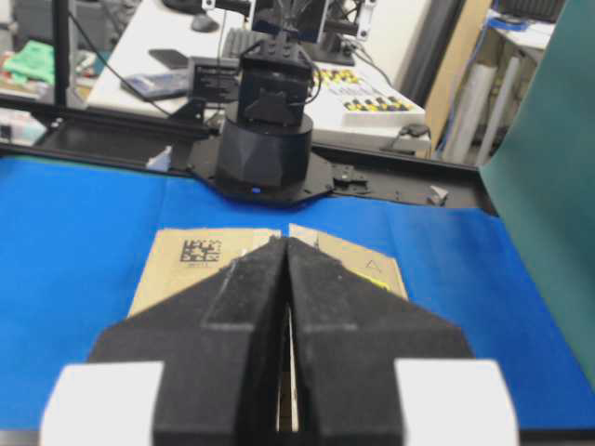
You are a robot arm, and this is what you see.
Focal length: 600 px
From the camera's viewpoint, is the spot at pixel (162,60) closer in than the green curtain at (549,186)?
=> No.
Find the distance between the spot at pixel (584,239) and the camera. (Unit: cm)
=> 69.3cm.
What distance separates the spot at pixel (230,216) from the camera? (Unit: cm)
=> 75.3cm.
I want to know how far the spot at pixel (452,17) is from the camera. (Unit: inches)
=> 84.7in.
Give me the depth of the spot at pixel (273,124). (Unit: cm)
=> 77.3cm.
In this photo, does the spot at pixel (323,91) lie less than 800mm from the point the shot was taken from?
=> No.
